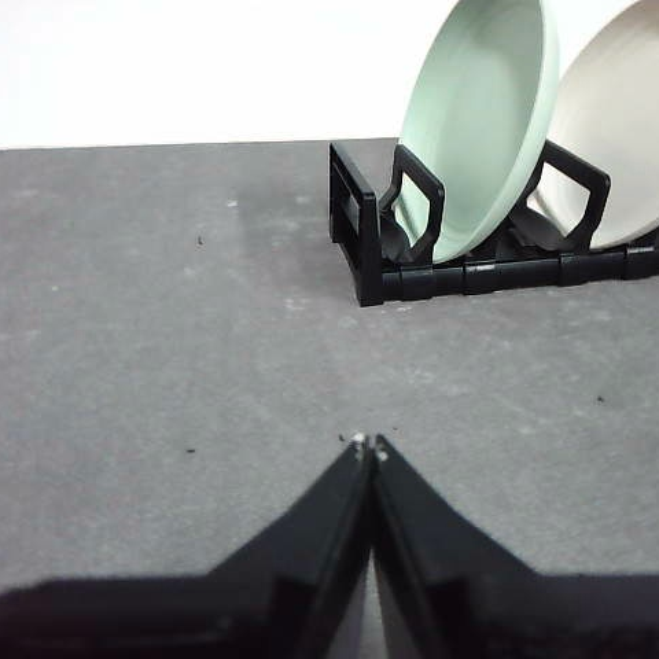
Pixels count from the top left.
Query: how much the gripper must go left-right, up-down and front-back for touching the green plate at (x=479, y=126) in mm?
Result: Right: 80 mm; up: 52 mm; forward: 362 mm.
Query: Can you tell me the distance from the gripper's fingers to the rack at (x=374, y=234) in mm?
Result: Approximately 280 mm.
